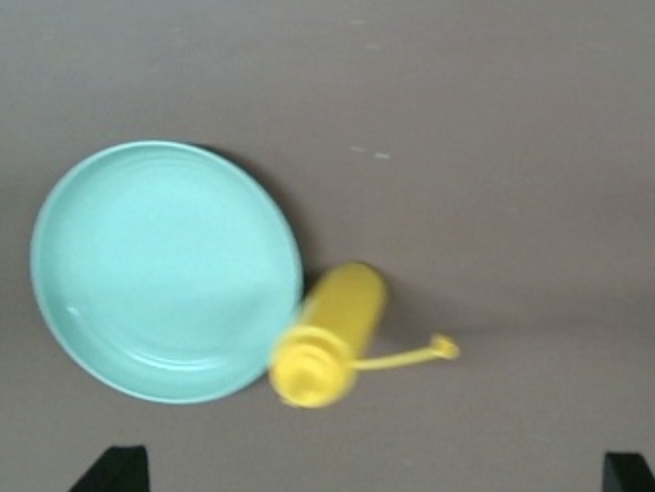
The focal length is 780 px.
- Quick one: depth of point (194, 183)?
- 57.9 cm
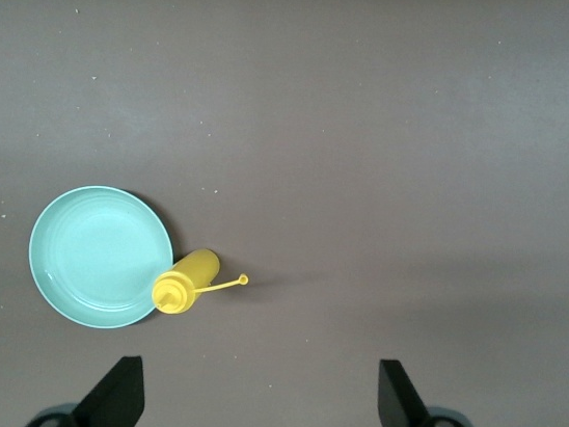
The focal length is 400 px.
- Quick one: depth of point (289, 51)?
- 53.6 cm
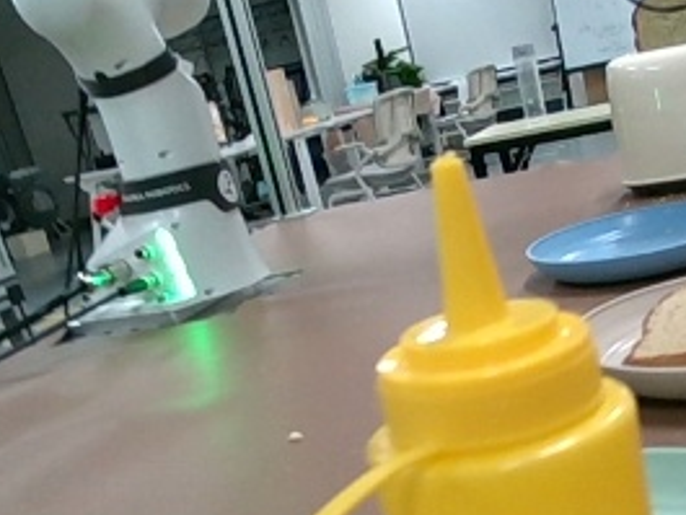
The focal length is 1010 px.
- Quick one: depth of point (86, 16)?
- 106.3 cm
